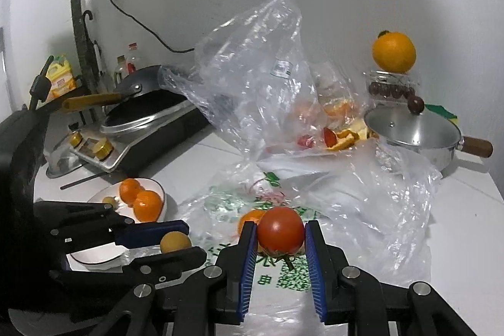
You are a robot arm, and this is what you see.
If the orange at (393, 48) were set centered on the red tomato at (280, 226), would some of the red tomato at (280, 226) still show around it when seen from above?
no

Suppose a pointer is wrongly resting on the orange at (393, 48) instead of the red tomato at (280, 226). To fix it, should it slide left or right in the picture?
left

Would a gripper starting at the left edge of the image have less or more risk of hitting the white plate at (106, 252) than one at the right edge?
more

If the orange at (393, 48) were shoved to the left across the picture, would it head toward the edge or the middle?
the middle

With view-space z negative in front of the camera, would the red tomato at (280, 226) or the orange at (393, 48) have a z of smaller magnitude? Answer the red tomato at (280, 226) or the orange at (393, 48).
the red tomato

